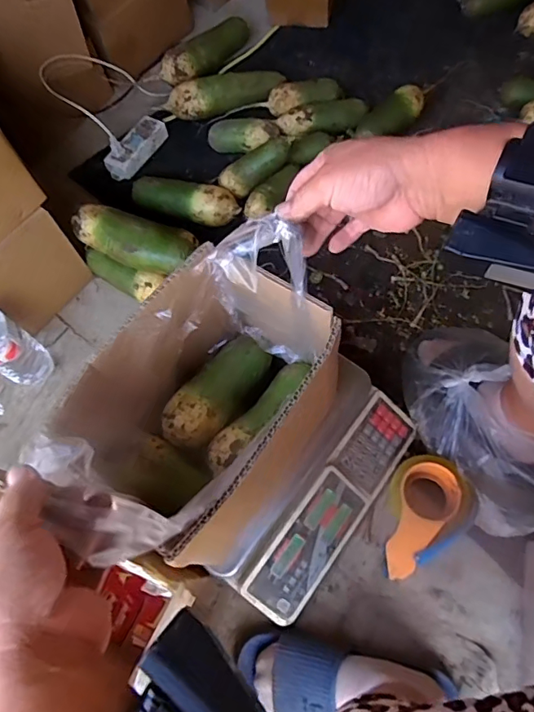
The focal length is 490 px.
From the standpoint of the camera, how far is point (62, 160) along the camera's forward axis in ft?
3.103

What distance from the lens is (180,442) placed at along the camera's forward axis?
1.753 feet

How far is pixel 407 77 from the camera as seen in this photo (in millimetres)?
969

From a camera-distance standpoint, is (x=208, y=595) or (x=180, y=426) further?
(x=208, y=595)

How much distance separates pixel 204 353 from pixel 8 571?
0.353m

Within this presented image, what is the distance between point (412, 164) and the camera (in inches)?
12.52

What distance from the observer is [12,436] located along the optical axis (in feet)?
2.572

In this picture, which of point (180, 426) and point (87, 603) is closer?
point (87, 603)

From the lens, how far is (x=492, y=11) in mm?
933

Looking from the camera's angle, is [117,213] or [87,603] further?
[117,213]

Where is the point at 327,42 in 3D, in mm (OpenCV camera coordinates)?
(128, -665, 990)

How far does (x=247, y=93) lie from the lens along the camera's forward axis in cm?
93.7

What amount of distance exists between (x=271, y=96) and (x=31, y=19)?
0.428m

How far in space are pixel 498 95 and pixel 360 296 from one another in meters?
0.508

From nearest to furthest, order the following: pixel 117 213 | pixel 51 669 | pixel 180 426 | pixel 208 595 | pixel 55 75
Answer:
pixel 51 669
pixel 180 426
pixel 208 595
pixel 117 213
pixel 55 75

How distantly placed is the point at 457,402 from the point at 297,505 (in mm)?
263

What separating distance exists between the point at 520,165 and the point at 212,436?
384 mm

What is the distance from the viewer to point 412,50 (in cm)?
95.3

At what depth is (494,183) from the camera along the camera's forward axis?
11.69 inches

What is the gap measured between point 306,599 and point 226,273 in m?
0.443

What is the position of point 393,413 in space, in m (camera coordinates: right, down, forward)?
(0.182, 0.080, 0.706)

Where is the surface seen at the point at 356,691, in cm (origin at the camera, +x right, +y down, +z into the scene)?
(9.5, 34.8, 53.7)

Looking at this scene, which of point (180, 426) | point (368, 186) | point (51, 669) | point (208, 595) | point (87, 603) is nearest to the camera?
point (51, 669)
